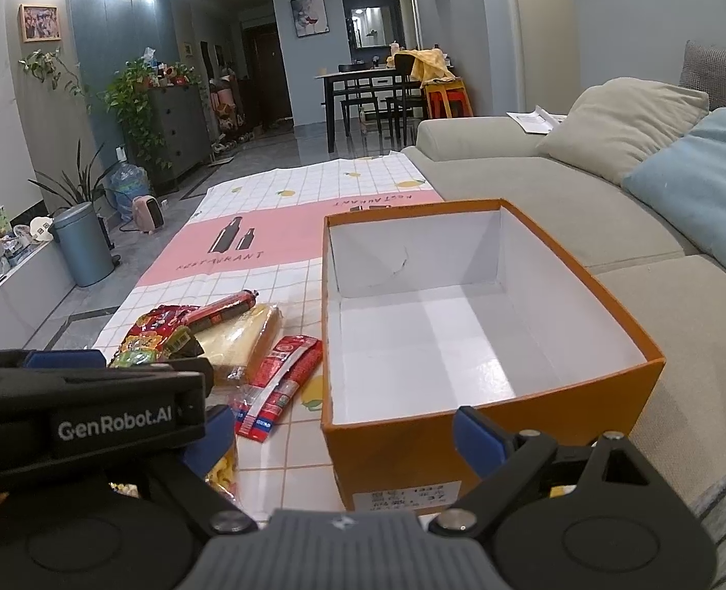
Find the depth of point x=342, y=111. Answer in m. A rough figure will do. 3.99
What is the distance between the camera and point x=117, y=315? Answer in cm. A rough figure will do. 51
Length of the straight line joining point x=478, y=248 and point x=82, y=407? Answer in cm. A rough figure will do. 44
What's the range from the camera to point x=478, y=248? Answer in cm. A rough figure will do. 44
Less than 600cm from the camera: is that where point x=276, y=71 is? yes
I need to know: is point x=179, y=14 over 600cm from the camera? no
